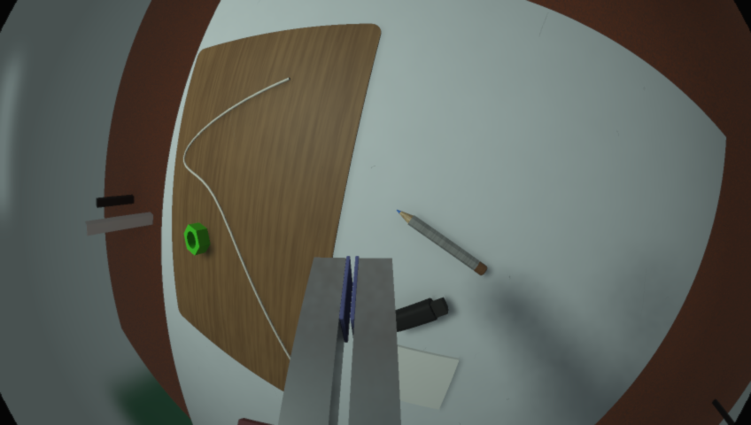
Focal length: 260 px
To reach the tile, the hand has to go right.
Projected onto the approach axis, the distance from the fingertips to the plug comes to 4.7 cm.
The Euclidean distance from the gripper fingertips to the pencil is 11.4 cm.
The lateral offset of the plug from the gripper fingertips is 4.8 cm right.
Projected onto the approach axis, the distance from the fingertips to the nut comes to 14.7 cm.
